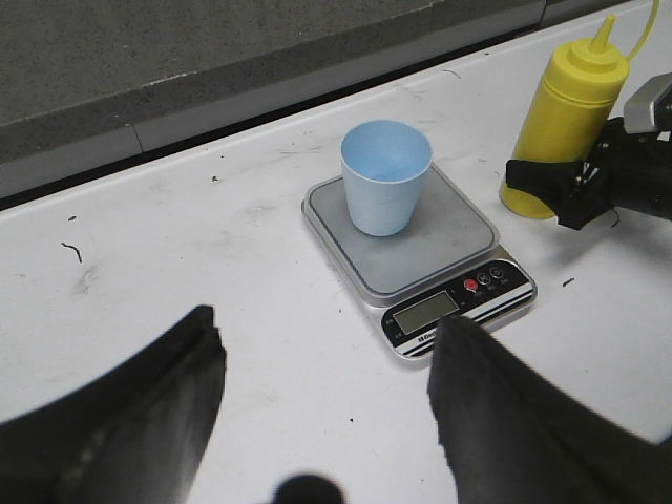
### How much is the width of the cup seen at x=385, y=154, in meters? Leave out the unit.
0.06

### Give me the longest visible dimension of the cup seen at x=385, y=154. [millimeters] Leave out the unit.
100

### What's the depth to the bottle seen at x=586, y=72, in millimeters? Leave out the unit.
406

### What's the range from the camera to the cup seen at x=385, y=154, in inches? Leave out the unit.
18

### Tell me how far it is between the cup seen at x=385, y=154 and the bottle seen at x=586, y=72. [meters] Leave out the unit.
0.17

